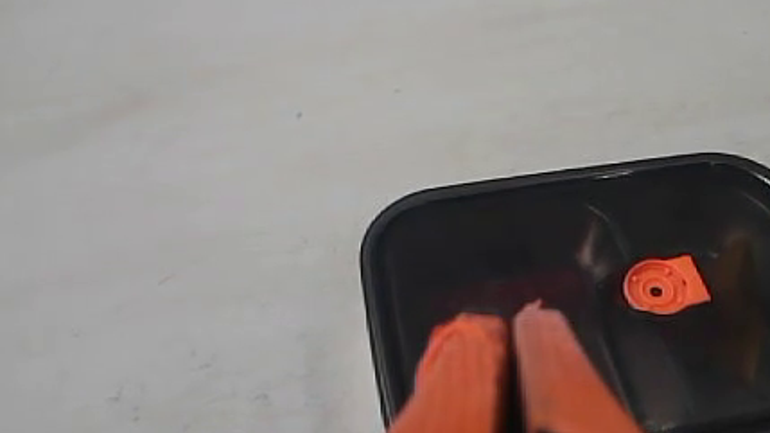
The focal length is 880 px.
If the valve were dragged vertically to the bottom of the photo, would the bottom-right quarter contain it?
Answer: yes
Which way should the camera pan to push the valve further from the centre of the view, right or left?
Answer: left
